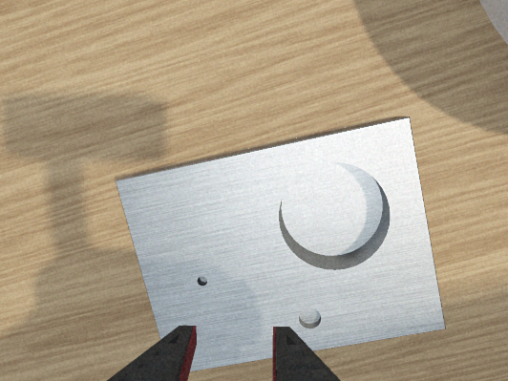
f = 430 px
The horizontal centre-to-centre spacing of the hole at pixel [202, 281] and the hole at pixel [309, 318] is 5.0 cm.
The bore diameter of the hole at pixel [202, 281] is 0.4 cm.
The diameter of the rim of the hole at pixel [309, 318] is 1.0 cm.
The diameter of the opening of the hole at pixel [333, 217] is 4.7 cm.
